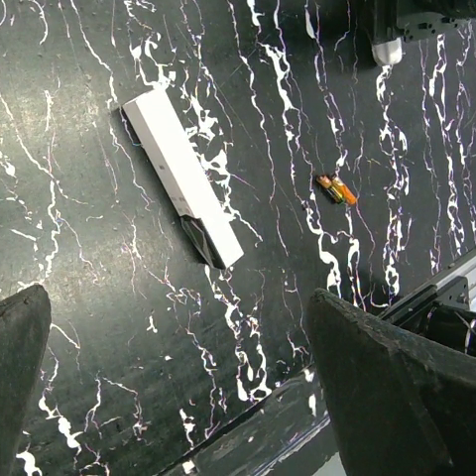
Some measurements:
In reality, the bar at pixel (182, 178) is 3.3 cm wide.
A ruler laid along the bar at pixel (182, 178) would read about 15.0 cm.
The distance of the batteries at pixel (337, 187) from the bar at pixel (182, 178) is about 20.3 cm.
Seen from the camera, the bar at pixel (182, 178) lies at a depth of 32.5 cm.
